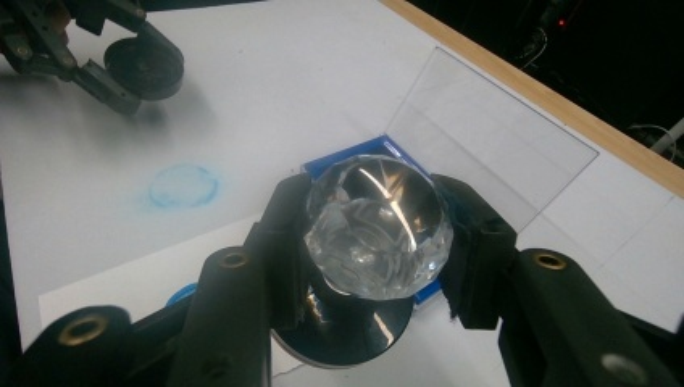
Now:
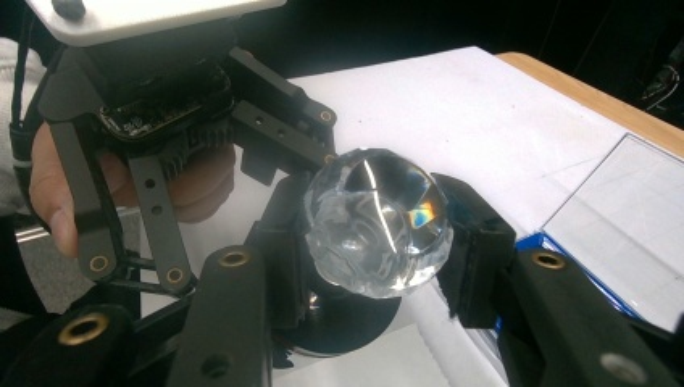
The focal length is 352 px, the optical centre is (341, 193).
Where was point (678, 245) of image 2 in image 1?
[488, 147]
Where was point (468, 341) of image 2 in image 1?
hidden
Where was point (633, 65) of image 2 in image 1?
[510, 24]
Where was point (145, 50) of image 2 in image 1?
out of view
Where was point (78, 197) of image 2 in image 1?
out of view
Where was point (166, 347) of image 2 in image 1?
on the gripper
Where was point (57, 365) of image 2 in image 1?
on the gripper
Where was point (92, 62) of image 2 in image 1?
out of view
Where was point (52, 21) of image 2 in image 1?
out of view
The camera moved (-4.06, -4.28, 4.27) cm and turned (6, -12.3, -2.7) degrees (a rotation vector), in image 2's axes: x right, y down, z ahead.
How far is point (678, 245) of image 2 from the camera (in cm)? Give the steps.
Same point in image 1: (488, 147)
Lens distortion: small
With the camera's turn undone = (488, 147) rotated by (-6, 12.3, 2.7) degrees = (587, 191)
Disparity in x = 587 − 678 = -91 px
Pixels from centre = 587 − 341 = 246 px
Depth = (focal length × move right − pixels from centre × move ahead) ÷ disparity = (352 × (-4.06) − 246 × 4.27) ÷ (-91) = (-1429.12 − 1050.42) ÷ (-91) = -2479.54 ÷ (-91) = 27.2 cm
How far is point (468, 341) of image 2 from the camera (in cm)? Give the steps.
Same point in image 1: hidden, so can't triangulate
Depth ≈ 21.0 cm
